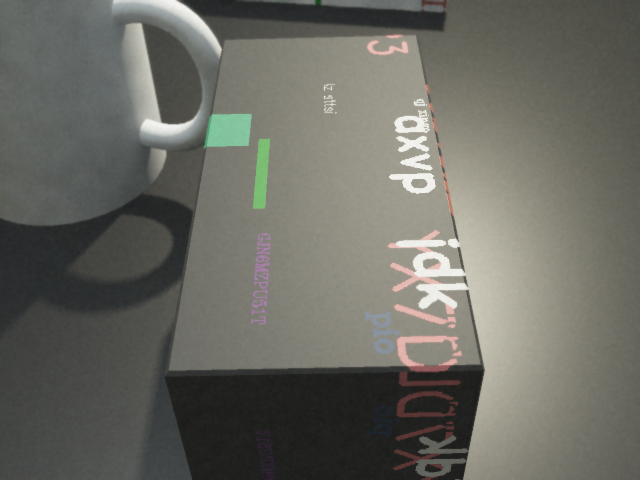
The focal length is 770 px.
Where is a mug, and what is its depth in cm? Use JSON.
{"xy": [88, 104], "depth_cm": 26.2}
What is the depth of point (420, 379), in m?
0.148
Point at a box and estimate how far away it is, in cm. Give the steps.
Location: (324, 274)
Opposite edges: (185, 257), (461, 257)
Apparent size = 461 - 185 = 276 px
Actual size ≈ 6.0 cm
Depth = focal length × actual size / apparent size = 770 × 6.0 / 276 = 16.7 cm
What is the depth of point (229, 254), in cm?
17.0
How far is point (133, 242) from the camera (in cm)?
28.0
